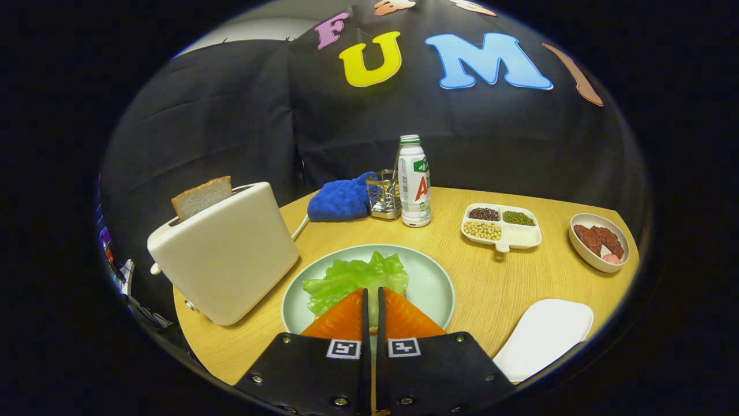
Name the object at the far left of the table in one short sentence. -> It is a cream toaster with a slice of bread in it.
What is the depth value of the surface at [403, 257]? -> 27.6 cm.
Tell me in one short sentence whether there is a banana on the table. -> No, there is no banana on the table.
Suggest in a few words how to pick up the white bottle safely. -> Grip its middle, keep it upright.
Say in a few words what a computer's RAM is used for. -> Short-term storage of working data.
The surface at [379, 104] vs the surface at [433, 282]: is the first one nearer the camera? -> No.
closer to camera: the plate at pixel [433, 286] or the surface at [407, 188]? -> The plate at pixel [433, 286].
